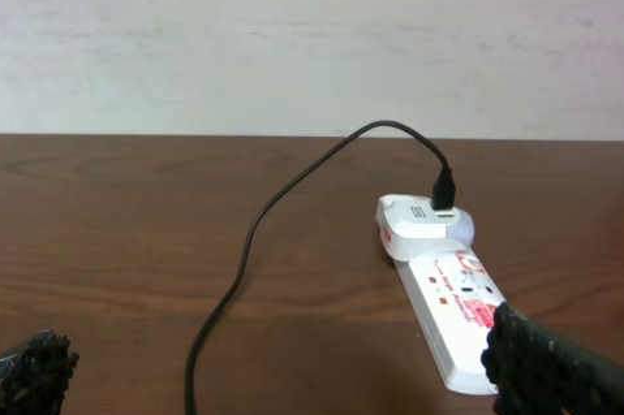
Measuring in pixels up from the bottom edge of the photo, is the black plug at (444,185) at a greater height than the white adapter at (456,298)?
yes

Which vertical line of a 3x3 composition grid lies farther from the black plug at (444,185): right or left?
left

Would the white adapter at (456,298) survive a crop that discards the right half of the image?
no

